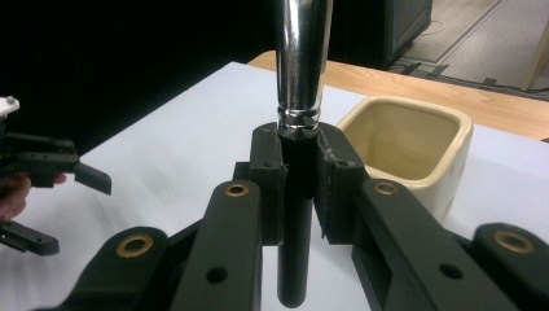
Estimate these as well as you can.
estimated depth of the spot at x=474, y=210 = 25.2 centimetres
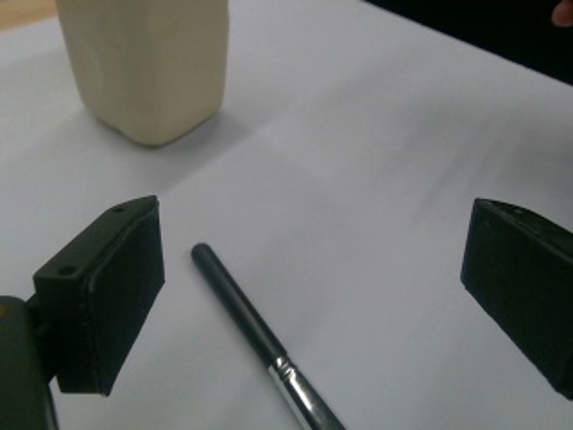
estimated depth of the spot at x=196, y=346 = 18.1 centimetres
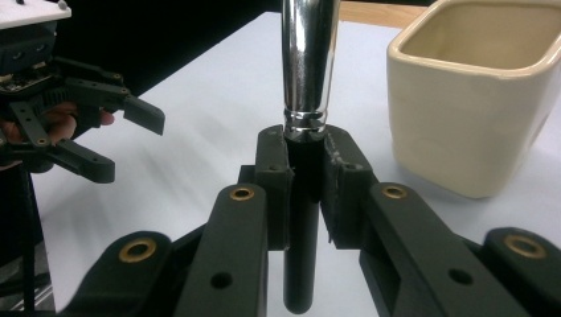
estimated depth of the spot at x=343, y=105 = 31.9 centimetres
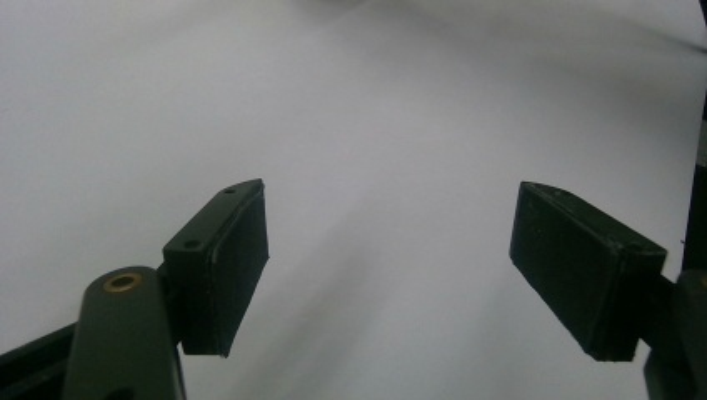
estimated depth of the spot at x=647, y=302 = 6.9 centimetres
